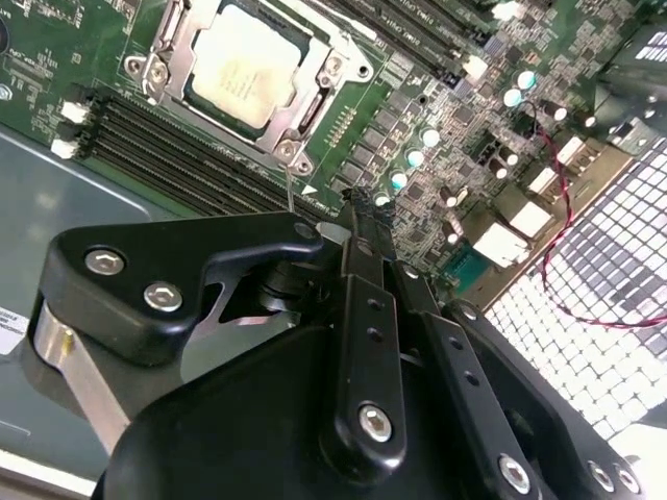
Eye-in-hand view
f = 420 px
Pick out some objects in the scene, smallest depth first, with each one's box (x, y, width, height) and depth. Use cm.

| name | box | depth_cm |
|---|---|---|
| cylindrical capacitor | [516, 70, 21, 21] | 18.7 |
| black RAM slot | [327, 0, 135, 86] | 18.9 |
| metal CPU socket bracket | [124, 0, 250, 176] | 18.9 |
| cylindrical capacitor | [539, 99, 29, 23] | 19.2 |
| cylindrical capacitor | [572, 109, 25, 19] | 19.5 |
| cylindrical capacitor | [421, 128, 20, 20] | 20.1 |
| cylindrical capacitor | [498, 146, 21, 21] | 20.2 |
| cylindrical capacitor | [488, 158, 21, 22] | 20.6 |
| cylindrical capacitor | [405, 149, 20, 20] | 20.7 |
| black RAM slot | [98, 91, 232, 131] | 21.0 |
| cylindrical capacitor | [390, 169, 17, 22] | 21.2 |
| green computer motherboard | [0, 0, 641, 290] | 21.2 |
| cylindrical capacitor | [440, 186, 19, 21] | 21.6 |
| cylindrical capacitor | [374, 192, 17, 15] | 21.9 |
| cylindrical capacitor | [442, 220, 19, 25] | 22.7 |

